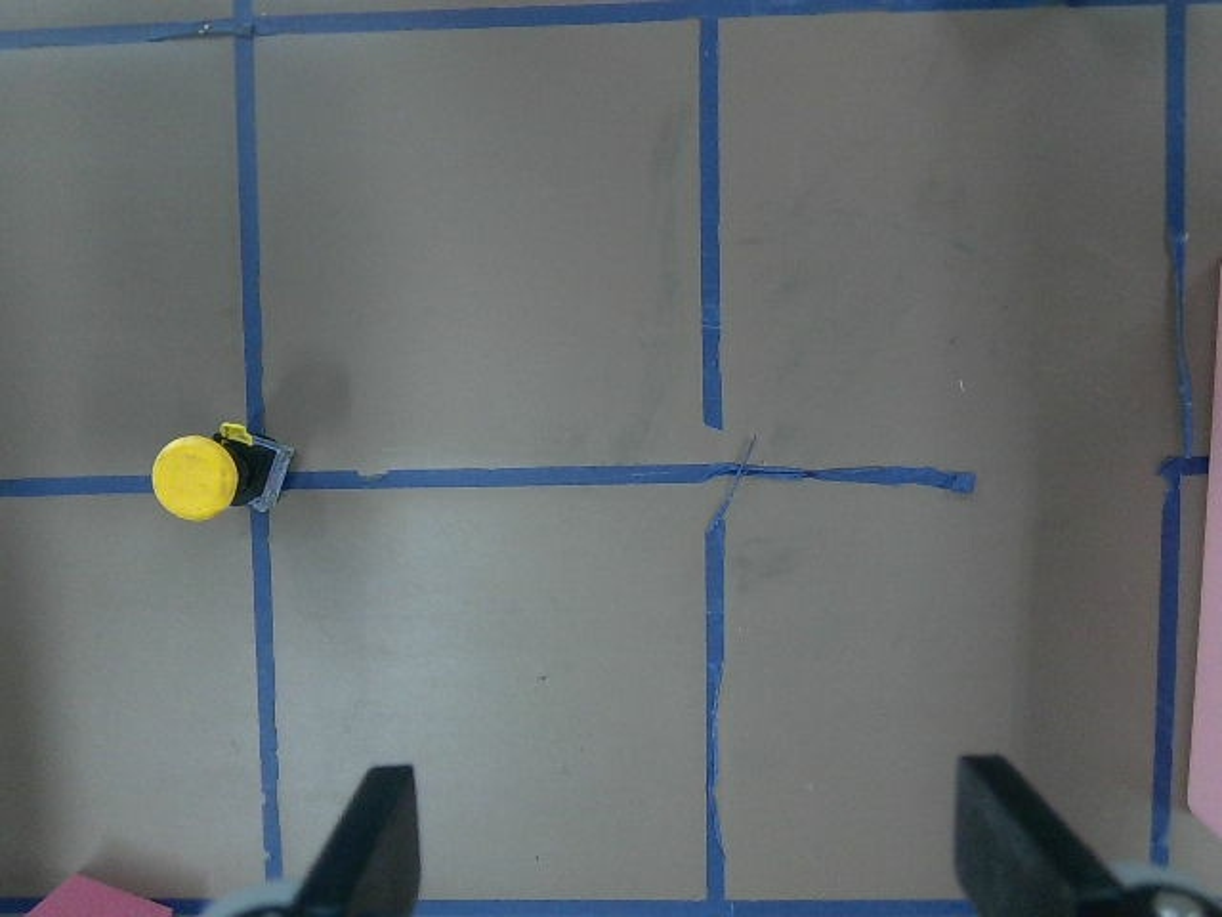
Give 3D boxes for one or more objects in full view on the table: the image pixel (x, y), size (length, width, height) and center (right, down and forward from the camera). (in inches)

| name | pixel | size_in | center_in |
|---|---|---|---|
| yellow and black bottle | [195, 478] | [1.5, 1.4, 3.1] | [-7.2, 0.2, 17.1] |

